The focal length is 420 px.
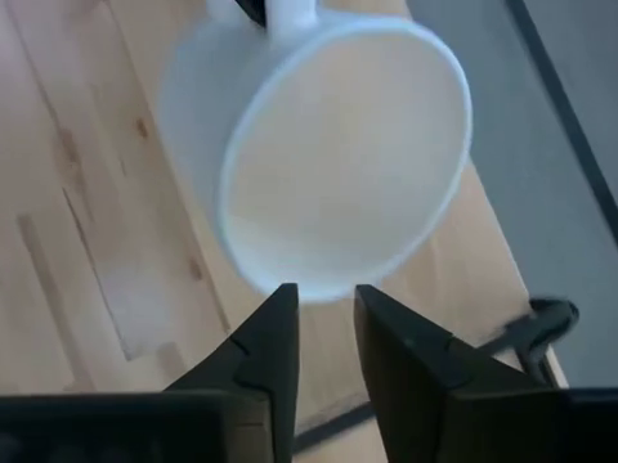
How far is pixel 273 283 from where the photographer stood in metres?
0.131

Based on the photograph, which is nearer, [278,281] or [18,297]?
[278,281]

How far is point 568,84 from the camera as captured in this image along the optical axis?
1570 millimetres

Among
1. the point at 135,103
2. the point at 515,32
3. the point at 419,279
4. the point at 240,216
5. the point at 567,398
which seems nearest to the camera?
the point at 567,398

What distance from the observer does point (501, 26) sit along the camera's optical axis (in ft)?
5.018

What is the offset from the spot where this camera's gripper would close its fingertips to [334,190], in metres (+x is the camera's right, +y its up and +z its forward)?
(0.001, 0.033, 0.034)

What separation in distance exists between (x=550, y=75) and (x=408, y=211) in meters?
1.739

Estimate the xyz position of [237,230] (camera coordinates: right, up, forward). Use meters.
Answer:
(-0.020, 0.000, 0.117)

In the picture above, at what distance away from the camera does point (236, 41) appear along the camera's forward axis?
0.118 metres

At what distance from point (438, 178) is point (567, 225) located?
159.5 centimetres

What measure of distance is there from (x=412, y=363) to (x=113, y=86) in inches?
16.31

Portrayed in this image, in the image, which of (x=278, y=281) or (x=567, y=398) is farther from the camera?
(x=278, y=281)

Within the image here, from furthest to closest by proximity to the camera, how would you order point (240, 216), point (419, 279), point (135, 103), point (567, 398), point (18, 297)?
1. point (135, 103)
2. point (18, 297)
3. point (419, 279)
4. point (240, 216)
5. point (567, 398)

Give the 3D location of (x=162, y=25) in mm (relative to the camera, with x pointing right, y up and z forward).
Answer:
(-147, 207, 414)

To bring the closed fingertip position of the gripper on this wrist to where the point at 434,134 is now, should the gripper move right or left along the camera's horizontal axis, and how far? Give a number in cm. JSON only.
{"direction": "right", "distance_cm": 3.4}

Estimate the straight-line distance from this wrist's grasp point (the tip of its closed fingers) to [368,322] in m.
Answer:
0.017

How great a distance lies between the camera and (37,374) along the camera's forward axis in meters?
0.345

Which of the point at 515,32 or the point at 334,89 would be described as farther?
the point at 515,32

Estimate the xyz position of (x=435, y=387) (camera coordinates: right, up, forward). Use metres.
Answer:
(0.019, -0.024, 0.064)

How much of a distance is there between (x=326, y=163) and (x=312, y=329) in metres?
0.147

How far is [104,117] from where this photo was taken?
388mm

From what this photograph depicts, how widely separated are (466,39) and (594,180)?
693 mm

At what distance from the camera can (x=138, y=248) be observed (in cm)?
37.8

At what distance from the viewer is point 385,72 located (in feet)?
0.394

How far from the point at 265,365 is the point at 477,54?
5.476 feet

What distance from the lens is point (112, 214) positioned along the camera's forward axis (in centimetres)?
37.8

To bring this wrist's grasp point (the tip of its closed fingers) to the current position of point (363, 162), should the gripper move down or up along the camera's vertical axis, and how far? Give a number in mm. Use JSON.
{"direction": "up", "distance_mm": 43}
